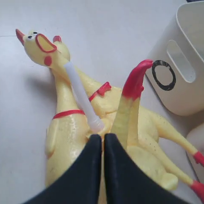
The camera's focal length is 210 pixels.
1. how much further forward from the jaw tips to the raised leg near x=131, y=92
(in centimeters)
7.8 cm
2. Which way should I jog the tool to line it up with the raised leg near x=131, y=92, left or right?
Right
